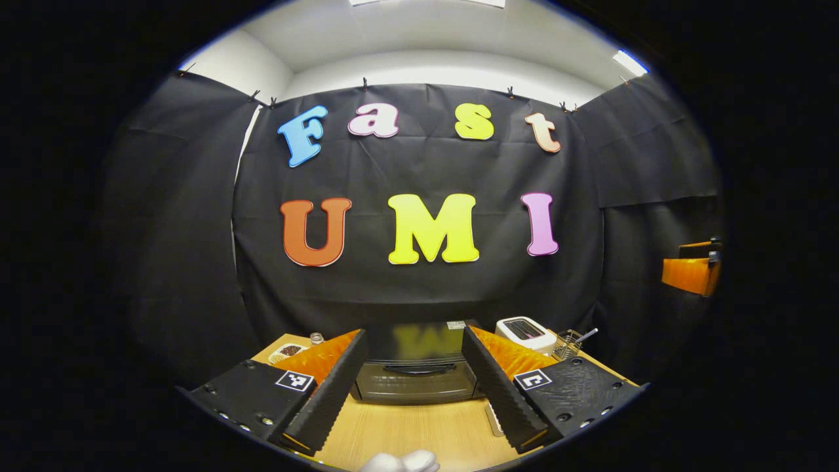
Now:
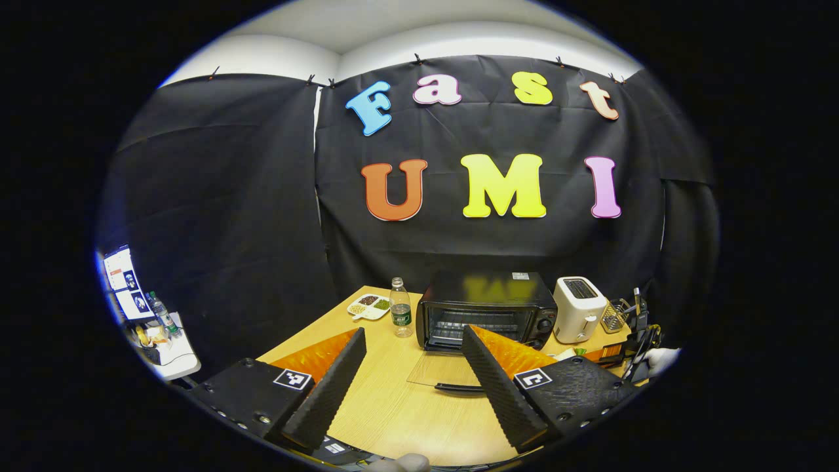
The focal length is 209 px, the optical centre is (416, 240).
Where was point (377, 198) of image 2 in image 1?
[296, 240]
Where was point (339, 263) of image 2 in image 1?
[256, 309]
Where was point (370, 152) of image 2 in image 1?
[292, 186]
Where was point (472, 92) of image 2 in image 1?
[410, 125]
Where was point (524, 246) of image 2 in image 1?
[457, 292]
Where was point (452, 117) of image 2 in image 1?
[384, 151]
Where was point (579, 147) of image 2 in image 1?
[515, 184]
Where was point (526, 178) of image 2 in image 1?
[457, 220]
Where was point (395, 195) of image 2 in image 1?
[315, 238]
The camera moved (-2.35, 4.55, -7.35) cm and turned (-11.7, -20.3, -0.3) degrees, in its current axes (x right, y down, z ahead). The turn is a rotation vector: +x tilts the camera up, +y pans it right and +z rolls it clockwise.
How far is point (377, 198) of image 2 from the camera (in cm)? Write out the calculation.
Match in image 1: (296, 240)
Lens distortion: too large to triangulate
Estimated depth ≈ 90.0 cm
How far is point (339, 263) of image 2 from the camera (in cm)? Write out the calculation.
Match in image 1: (256, 309)
Lens distortion: too large to triangulate
Estimated depth ≈ 103.0 cm
